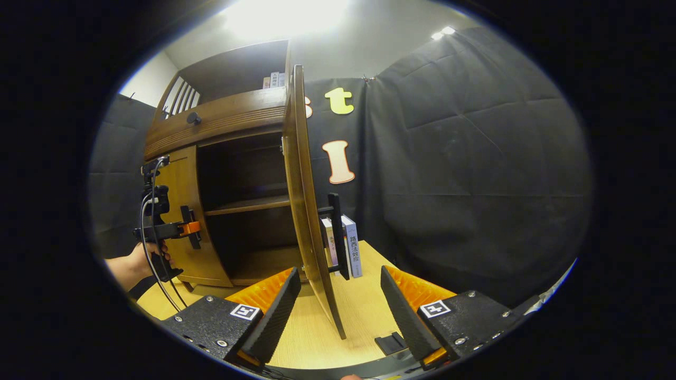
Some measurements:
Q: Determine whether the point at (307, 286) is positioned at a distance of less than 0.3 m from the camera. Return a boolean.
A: False
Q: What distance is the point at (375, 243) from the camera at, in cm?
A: About 124.6 cm
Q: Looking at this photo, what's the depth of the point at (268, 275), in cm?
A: About 48.6 cm
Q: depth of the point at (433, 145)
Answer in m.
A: About 0.643 m
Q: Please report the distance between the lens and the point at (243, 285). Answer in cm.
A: About 42.6 cm
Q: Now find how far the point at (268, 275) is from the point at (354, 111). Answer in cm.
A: About 130.0 cm
